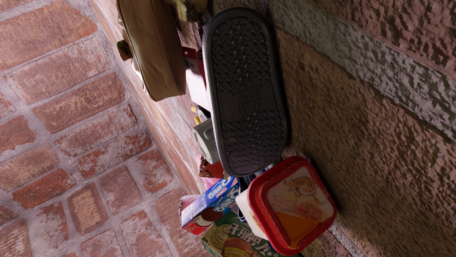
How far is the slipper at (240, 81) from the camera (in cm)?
47.5
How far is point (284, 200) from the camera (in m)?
0.442
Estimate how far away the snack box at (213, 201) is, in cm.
81.4
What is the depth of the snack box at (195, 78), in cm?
65.7
